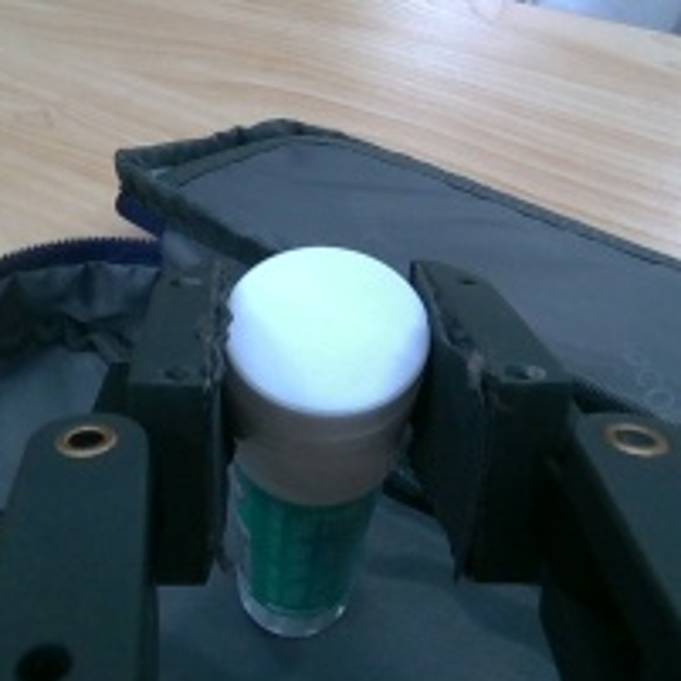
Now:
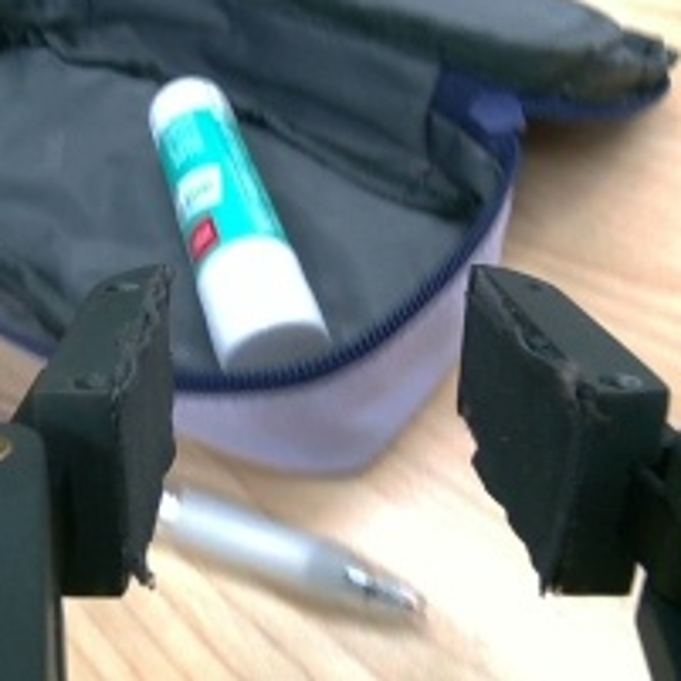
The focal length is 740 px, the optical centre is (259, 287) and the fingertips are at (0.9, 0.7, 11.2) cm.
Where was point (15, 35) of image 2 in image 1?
[48, 332]
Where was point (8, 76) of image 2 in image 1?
[46, 398]
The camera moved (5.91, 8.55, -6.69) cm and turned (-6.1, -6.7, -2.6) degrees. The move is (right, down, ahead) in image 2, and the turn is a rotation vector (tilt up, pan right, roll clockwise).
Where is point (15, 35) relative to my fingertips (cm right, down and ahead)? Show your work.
Same point in image 1: (48, 332)
Lens distortion: small
Corrected for the turn = (48, 332) rotated by (6.1, 6.7, 2.6) degrees = (139, 245)
Shift in y = 245 - 35 = 210 px
Pixels from centre = 245 - 287 = -42 px
Depth = (focal length · move down - pixels from centre · move ahead) / shift = (740 · 8.55 - (-42) · (-6.69)) / 210 = (6327 - 280.98) / 210 = 6046.02 / 210 = 28.8 cm
Right of the camera = (x - centre x) · depth / focal length = (15 - 259) · 28.8 / 740 = -9.5 cm
Down from the camera = (y - centre y) · depth / focal length = (35 - 287) · 28.8 / 740 = -9.8 cm
Offset = (right, down, depth) - fingertips = (-9.5, -9.8, 28.8) - (0.9, 0.7, 11.2) = (-10.4, -10.5, 17.6) cm
Between the fingers? no
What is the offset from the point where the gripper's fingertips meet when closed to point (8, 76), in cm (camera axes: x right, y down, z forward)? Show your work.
Same point in image 1: (46, 398)
Lens distortion: small
Corrected for the turn = (46, 398) rotated by (6.1, 6.7, 2.6) degrees = (136, 309)
Shift in y = 309 - 76 = 233 px
Pixels from centre = 309 - 287 = 22 px
Depth = (focal length · move down - pixels from centre · move ahead) / shift = (740 · 8.55 - 22 · (-6.69)) / 233 = (6327 - (-147.18)) / 233 = 6474.18 / 233 = 27.8 cm
Right of the camera = (x - centre x) · depth / focal length = (8 - 259) · 27.8 / 740 = -9.4 cm
Down from the camera = (y - centre y) · depth / focal length = (76 - 287) · 27.8 / 740 = -7.9 cm
Offset = (right, down, depth) - fingertips = (-9.4, -7.9, 27.8) - (0.9, 0.7, 11.2) = (-10.3, -8.6, 16.6) cm
Between the fingers? no
